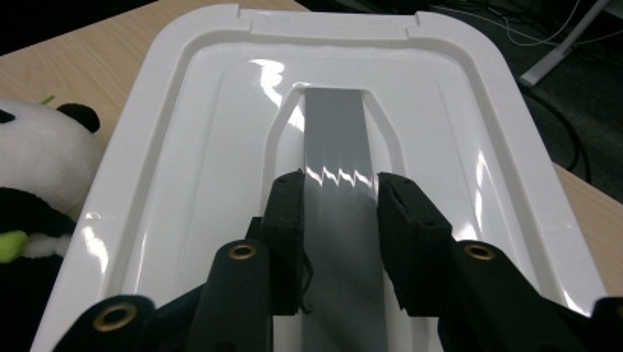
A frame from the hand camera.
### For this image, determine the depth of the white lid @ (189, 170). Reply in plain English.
The photo places the white lid @ (189, 170) at a depth of 17 centimetres.

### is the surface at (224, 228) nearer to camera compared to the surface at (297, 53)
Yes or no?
yes

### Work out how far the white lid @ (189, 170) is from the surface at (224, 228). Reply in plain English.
Between the white lid @ (189, 170) and the surface at (224, 228), the distance is 4 centimetres.

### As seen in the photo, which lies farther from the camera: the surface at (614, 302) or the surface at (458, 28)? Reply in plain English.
In this photo, of the surface at (614, 302) and the surface at (458, 28), the more distant one is the surface at (458, 28).

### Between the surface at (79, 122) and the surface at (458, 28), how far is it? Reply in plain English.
The estimated distance from the surface at (79, 122) to the surface at (458, 28) is 29 centimetres.

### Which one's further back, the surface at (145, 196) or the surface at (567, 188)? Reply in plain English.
Depth comparison of the surface at (145, 196) and the surface at (567, 188): the farther is the surface at (567, 188).

